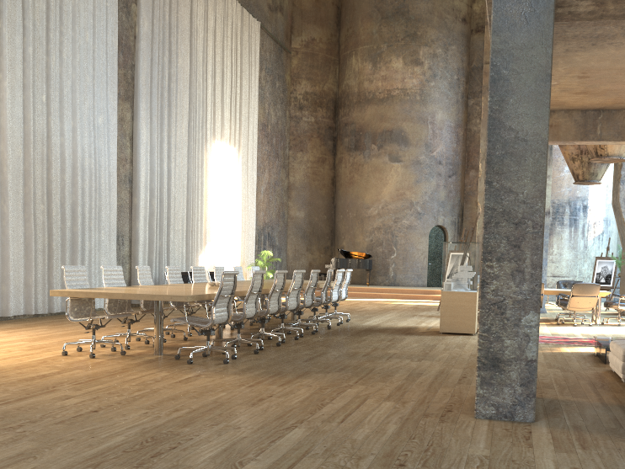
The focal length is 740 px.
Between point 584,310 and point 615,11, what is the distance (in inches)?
380

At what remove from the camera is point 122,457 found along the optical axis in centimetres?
419

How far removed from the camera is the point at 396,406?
5.86 m

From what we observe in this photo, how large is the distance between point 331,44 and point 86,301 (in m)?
22.3

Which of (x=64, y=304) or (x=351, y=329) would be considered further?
(x=64, y=304)

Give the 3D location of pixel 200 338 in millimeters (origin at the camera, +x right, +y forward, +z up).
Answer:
(-1597, 10604, -1498)

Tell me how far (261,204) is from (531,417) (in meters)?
20.5

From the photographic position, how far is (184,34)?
63.1ft

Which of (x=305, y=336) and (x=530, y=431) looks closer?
(x=530, y=431)

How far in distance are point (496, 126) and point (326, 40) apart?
2452cm

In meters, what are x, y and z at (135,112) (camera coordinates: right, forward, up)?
(-3.91, 17.06, 2.66)

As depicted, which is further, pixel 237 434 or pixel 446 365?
pixel 446 365

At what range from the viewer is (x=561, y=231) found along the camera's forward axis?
83.4 ft

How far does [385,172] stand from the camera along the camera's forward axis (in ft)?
89.0

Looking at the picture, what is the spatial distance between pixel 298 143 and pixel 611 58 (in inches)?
763

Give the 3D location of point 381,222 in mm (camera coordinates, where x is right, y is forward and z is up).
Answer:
(2536, 27081, 417)

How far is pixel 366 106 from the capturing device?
90.6 feet

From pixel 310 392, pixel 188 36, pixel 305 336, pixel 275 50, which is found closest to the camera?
pixel 310 392

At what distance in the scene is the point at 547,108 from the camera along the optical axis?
17.7 ft

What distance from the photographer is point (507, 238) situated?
214 inches

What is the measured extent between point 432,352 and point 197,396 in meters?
4.30

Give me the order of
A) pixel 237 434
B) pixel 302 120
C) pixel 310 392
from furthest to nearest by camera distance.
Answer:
pixel 302 120, pixel 310 392, pixel 237 434

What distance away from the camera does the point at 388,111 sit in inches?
1070
